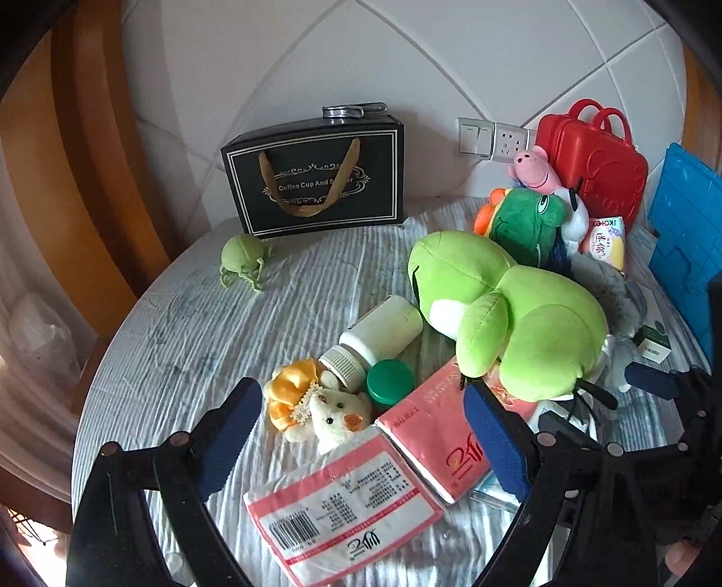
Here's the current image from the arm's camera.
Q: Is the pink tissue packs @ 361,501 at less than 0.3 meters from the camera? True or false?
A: true
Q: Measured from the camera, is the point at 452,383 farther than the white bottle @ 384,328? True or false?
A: false
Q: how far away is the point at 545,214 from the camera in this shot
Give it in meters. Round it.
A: 0.25
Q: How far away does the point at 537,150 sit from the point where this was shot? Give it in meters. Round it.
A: 0.33
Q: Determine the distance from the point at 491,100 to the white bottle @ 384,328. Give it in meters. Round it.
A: 0.50
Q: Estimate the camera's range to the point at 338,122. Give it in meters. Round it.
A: 0.35
